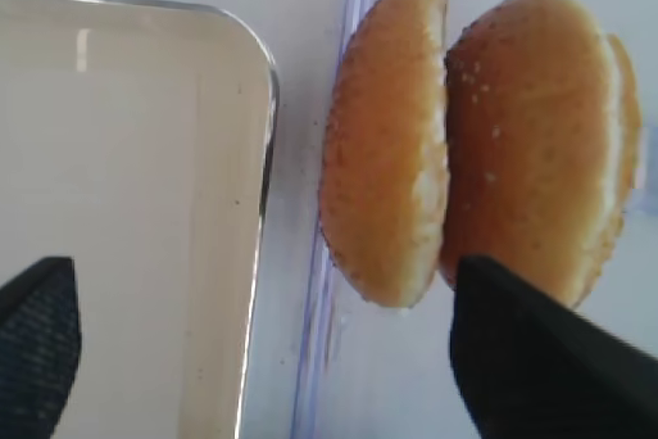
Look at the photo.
Expressed in the hand's own frame, the displacement to the seeded buns located at (455,144) is 50 mm right, 14 mm up and 49 mm forward.
